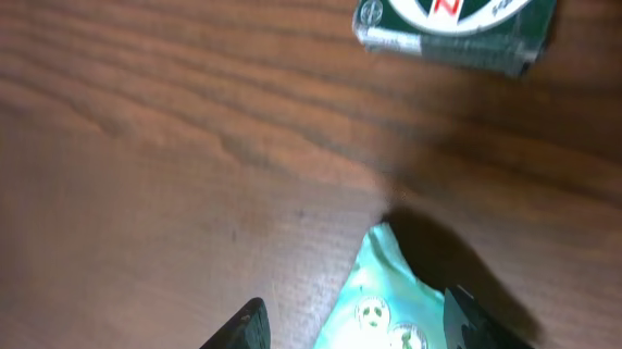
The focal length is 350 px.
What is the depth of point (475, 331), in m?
0.074
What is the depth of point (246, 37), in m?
0.167
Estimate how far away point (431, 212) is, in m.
0.146
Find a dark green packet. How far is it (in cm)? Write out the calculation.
Pixel: (484, 34)
Edges: (358, 38), (546, 38)
Span in pixels = 546 - 358 = 188 px
Actual span ≈ 6.2 cm
Distance from the camera = focal length * actual span / span in pixels = 350 * 6.2 / 188 = 11.5 cm
